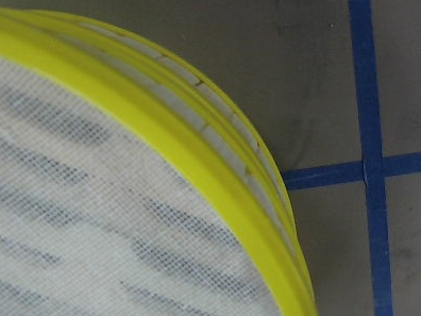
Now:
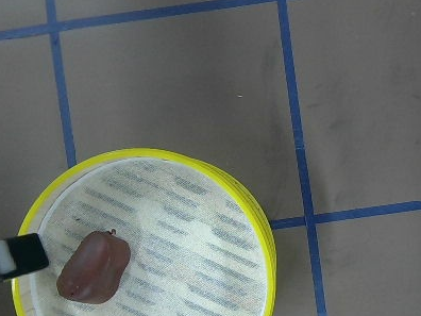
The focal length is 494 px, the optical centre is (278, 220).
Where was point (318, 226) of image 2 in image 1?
[391, 181]
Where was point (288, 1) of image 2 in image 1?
out of view
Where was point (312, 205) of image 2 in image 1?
[380, 136]
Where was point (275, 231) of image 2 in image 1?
[298, 193]
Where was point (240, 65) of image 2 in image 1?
out of view
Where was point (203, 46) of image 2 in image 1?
out of view
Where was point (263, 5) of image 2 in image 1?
out of view
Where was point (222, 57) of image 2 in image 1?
out of view
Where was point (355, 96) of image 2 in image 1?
out of view
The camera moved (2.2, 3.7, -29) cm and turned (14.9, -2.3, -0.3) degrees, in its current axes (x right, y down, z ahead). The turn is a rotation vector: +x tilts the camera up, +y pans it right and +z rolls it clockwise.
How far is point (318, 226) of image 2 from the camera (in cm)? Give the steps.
In image 1: (391, 181)
Lens distortion: small
Without the rotation = (391, 181) rotated by (-14.9, 2.3, 0.3) degrees = (414, 311)
Shift in x = 414 - 318 = 96 px
Pixels from centre = 414 - 278 = 136 px
Depth = (focal length · move right - pixels from centre · move ahead) / shift = (494 · 2.2 - 136 · (-29)) / 96 = (1086.8 - (-3944)) / 96 = 5030.8 / 96 = 52.4 cm
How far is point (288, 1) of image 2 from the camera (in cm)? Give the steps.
In image 1: out of view, so can't triangulate
Depth by eye ≈ 50.9 cm
